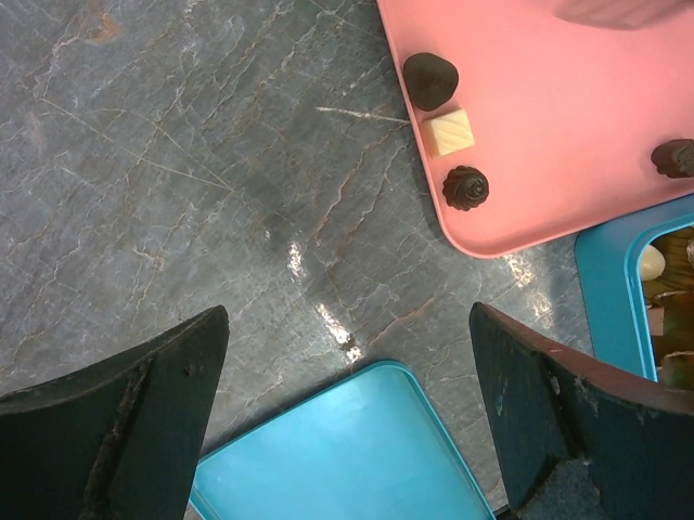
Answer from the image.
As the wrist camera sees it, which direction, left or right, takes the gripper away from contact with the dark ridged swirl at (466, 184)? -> left
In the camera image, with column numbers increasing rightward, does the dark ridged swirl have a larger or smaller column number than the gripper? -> larger
